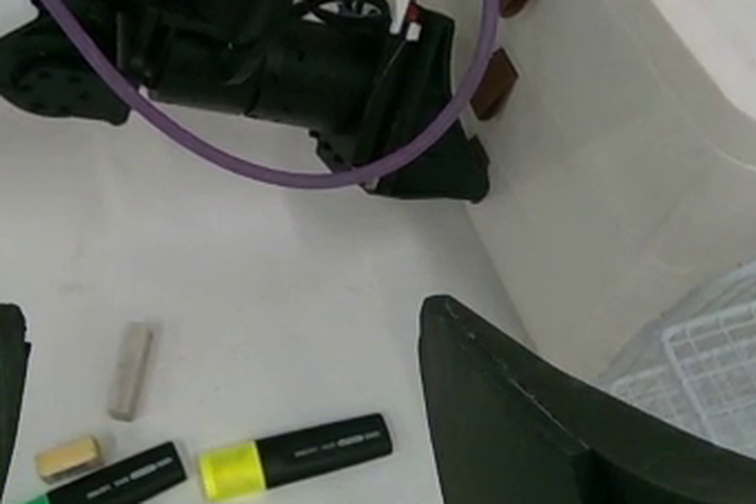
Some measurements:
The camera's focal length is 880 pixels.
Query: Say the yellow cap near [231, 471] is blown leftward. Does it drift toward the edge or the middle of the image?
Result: the edge
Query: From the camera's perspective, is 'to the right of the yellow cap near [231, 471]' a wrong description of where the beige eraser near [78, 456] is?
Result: yes
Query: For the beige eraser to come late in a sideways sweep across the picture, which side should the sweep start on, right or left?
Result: right
